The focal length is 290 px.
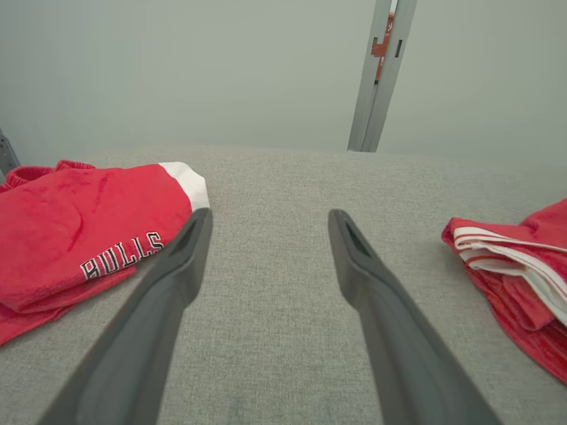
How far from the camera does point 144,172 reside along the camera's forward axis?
290mm

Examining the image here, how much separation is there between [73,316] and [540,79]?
0.935 m

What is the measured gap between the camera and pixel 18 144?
0.733 meters

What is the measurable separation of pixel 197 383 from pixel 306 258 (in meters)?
0.123

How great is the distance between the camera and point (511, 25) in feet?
1.933

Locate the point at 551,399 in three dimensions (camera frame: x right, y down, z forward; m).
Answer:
(0.160, 0.112, 0.177)

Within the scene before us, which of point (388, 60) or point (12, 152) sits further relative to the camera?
point (12, 152)

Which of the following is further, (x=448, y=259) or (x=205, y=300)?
(x=448, y=259)

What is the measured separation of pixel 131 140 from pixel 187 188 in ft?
1.948

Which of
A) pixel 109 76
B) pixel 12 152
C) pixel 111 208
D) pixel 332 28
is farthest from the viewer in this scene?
pixel 12 152

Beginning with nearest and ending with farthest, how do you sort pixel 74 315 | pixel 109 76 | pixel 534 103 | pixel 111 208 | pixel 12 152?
pixel 74 315
pixel 111 208
pixel 109 76
pixel 534 103
pixel 12 152

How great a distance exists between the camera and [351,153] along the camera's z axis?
1.431ft

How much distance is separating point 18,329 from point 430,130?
816 mm

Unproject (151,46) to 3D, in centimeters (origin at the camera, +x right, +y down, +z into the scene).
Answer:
(-29.3, -37.1, 60.1)

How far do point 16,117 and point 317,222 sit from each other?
0.893m

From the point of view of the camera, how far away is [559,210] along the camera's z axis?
0.228 m

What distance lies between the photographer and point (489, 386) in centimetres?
18.1

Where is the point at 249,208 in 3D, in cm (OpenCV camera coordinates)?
(-3.5, -0.5, 29.6)

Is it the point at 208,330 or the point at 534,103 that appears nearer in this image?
the point at 208,330

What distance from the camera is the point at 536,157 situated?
2.511 ft

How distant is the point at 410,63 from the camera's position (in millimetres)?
633

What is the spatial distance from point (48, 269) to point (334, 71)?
0.642m

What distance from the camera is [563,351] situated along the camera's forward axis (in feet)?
0.622
